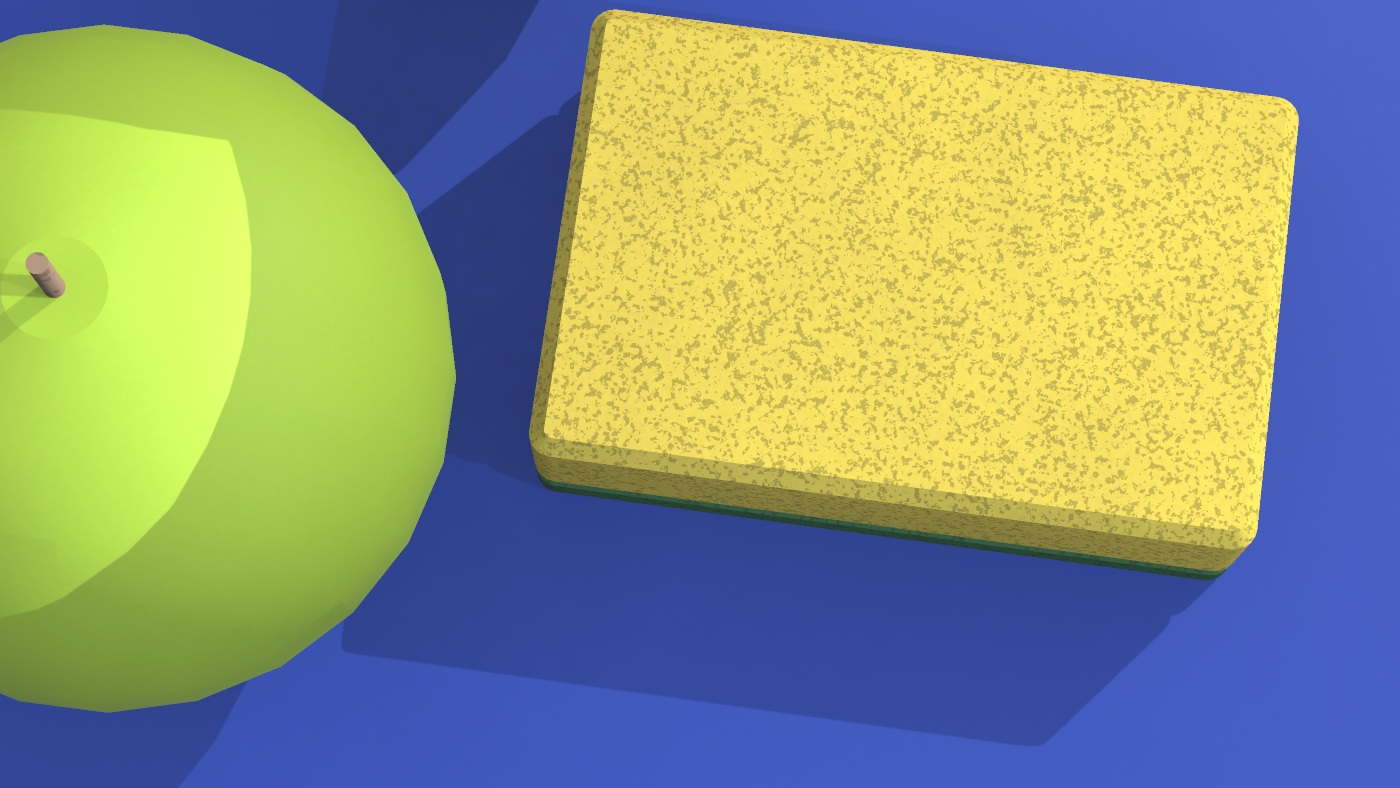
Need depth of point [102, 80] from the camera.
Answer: About 382 millimeters
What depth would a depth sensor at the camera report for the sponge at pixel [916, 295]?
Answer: About 422 millimeters
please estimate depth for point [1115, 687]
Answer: About 437 millimeters
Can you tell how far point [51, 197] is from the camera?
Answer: About 372 millimeters
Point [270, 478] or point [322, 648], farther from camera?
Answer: Point [322, 648]
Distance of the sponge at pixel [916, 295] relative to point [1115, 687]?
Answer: About 60 millimeters
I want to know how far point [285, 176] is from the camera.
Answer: About 381 millimeters
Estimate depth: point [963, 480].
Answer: About 417 millimeters
